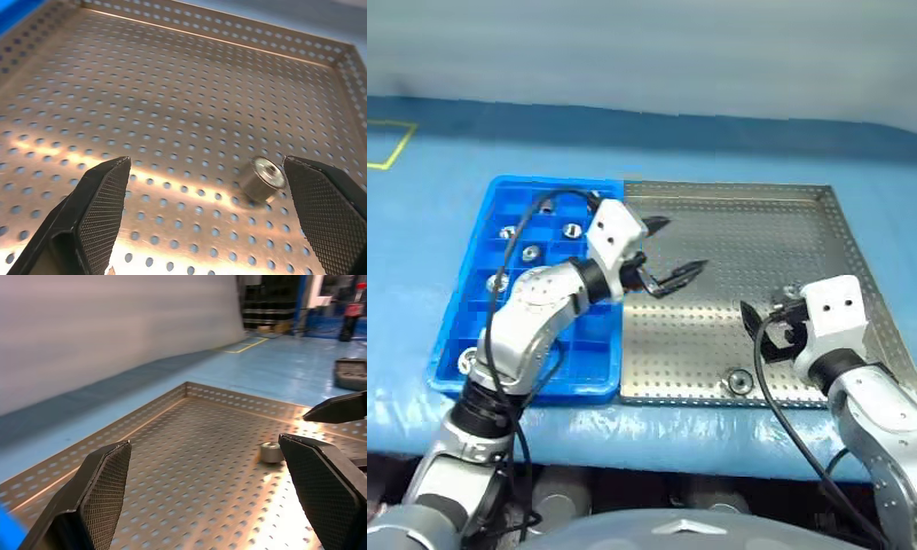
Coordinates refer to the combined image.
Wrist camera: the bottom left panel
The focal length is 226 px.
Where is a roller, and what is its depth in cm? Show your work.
Location: (271, 452)
Edge pixels: (271, 442), (271, 463)
Span in the image = 463 − 442 = 21 px
Actual span ≈ 3.1 cm
Depth = focal length × actual span ÷ span in the image = 226 × 3.1 ÷ 21 = 33.4 cm
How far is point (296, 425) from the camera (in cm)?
40.8
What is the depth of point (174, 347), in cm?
83.3
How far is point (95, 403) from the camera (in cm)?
51.1
